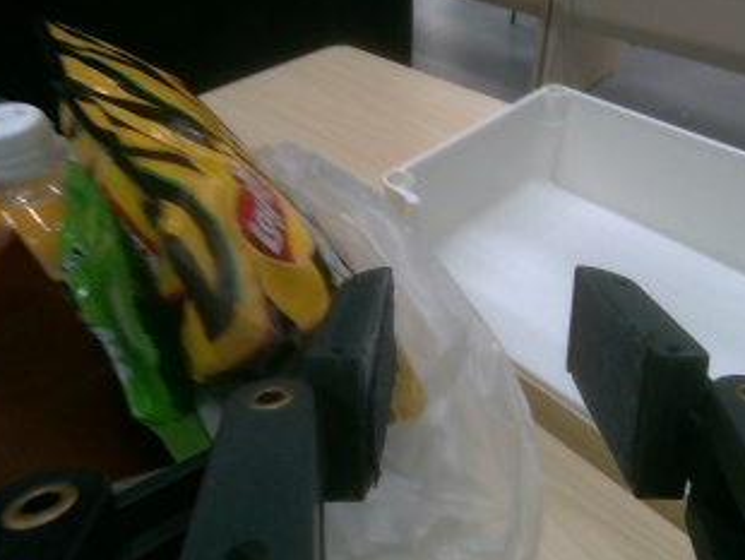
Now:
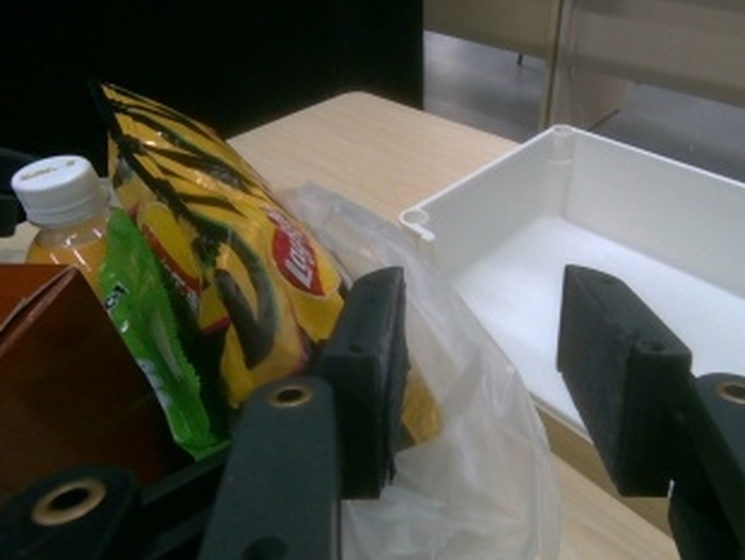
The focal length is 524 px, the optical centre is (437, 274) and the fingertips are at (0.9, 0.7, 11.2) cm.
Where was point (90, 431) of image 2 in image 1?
[39, 405]
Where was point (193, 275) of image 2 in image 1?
[151, 237]
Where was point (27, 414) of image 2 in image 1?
out of view
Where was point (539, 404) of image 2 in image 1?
[521, 373]
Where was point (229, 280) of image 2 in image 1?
[180, 246]
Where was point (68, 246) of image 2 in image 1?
[22, 203]
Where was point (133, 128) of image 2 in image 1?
[82, 73]
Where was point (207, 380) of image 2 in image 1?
[168, 353]
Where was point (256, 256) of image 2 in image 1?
[215, 219]
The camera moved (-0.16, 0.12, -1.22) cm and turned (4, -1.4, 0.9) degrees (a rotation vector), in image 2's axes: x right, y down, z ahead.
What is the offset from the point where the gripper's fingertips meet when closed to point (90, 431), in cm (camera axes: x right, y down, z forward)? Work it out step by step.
Same point in image 1: (39, 405)
Lens distortion: small
With the camera's turn undone = (39, 405) rotated by (-4, 1.4, -0.9) degrees = (53, 448)
Disparity in x = 53 - 90 = -37 px
Pixels from centre = 53 - 437 = -384 px
Depth = (focal length * move right - pixels from centre * move ahead) / disparity = (524 * (-0.16) - (-384) * (-1.22)) / (-37) = (-83.84 - 468.48) / (-37) = -552.32 / (-37) = 14.9 cm
Right of the camera = (x - centre x) * depth / focal length = (90 - 437) * 14.9 / 524 = -9.9 cm
Down from the camera = (y - centre y) * depth / focal length = (431 - 274) * 14.9 / 524 = 4.5 cm
Offset = (right, down, depth) - fingertips = (-9.9, 4.5, 14.9) - (0.9, 0.7, 11.2) = (-10.8, 3.8, 3.7) cm
Between the fingers? no
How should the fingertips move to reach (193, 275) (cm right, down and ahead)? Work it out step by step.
Same point in image 1: (151, 237)
Lens distortion: small
With the camera's turn undone = (151, 237) rotated by (-4, 1.4, -0.9) degrees = (168, 278)
Disparity in x = 168 - 193 = -25 px
Pixels from centre = 168 - 437 = -269 px
Depth = (focal length * move right - pixels from centre * move ahead) / disparity = (524 * (-0.16) - (-269) * (-1.22)) / (-25) = (-83.84 - 328.18) / (-25) = -412.02 / (-25) = 16.5 cm
Right of the camera = (x - centre x) * depth / focal length = (193 - 437) * 16.5 / 524 = -7.7 cm
Down from the camera = (y - centre y) * depth / focal length = (275 - 274) * 16.5 / 524 = 0.0 cm
Offset = (right, down, depth) - fingertips = (-7.7, 0.0, 16.5) - (0.9, 0.7, 11.2) = (-8.6, -0.7, 5.3) cm
Between the fingers? no
